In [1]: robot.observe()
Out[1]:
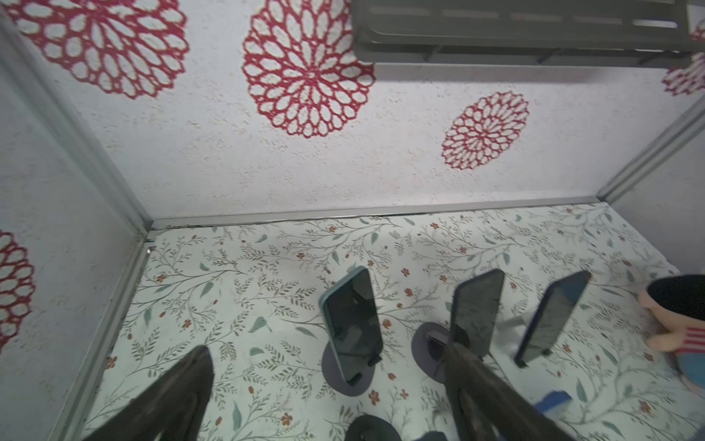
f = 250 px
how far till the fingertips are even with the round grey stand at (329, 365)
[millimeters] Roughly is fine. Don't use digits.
One hundred eighty-six millimetres
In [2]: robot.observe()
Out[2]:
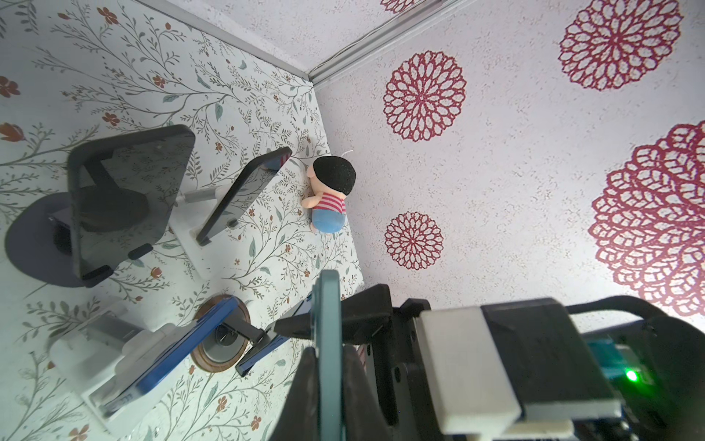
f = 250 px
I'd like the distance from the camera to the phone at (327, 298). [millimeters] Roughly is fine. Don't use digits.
Eighty-one millimetres
